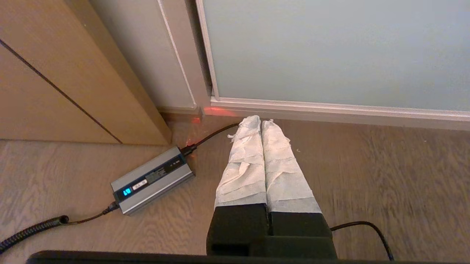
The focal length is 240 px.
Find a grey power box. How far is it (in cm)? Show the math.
Pixel: (165, 171)
Opposite edges: (116, 201), (185, 159)
Apparent span = √((185 − 116)² + (201 − 159)²) = 81 px
True span ≈ 21.3 cm
Depth = focal length × true span / apparent span = 240 × 21.3 / 81 = 63.1 cm
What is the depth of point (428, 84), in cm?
60.8
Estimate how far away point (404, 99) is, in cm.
67.4
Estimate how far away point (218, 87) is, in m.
0.70
